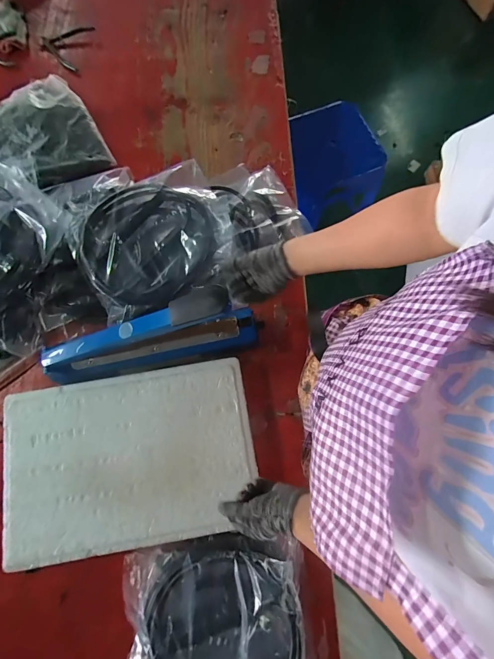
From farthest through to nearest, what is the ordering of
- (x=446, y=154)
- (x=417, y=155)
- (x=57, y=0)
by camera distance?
(x=417, y=155)
(x=57, y=0)
(x=446, y=154)

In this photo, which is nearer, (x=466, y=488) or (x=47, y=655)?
(x=466, y=488)

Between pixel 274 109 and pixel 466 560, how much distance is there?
0.905m

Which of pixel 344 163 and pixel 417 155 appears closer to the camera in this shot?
pixel 344 163

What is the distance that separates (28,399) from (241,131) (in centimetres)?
75.4

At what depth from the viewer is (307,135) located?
101.1 centimetres

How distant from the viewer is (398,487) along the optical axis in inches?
9.46

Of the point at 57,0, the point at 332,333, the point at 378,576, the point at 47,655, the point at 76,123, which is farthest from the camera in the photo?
the point at 57,0

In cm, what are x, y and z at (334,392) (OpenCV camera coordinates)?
(7.4, 5.3, 26.6)

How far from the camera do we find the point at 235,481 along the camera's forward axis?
534 millimetres

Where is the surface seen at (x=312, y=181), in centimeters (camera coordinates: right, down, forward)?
(22.3, -50.4, 108.0)

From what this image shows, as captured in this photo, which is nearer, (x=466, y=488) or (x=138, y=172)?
(x=466, y=488)

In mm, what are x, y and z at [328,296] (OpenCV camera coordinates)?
(177, -71, 691)

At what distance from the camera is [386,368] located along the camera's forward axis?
21.9 centimetres

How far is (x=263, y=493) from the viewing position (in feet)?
1.491

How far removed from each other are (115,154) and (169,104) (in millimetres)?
185

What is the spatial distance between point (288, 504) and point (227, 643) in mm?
292

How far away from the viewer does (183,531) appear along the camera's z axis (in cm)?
52.5

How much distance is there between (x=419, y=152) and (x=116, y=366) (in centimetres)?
183.6

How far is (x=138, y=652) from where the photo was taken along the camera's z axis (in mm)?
506

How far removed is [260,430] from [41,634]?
0.511 metres

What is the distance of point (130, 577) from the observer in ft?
1.706

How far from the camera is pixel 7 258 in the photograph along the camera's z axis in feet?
1.921
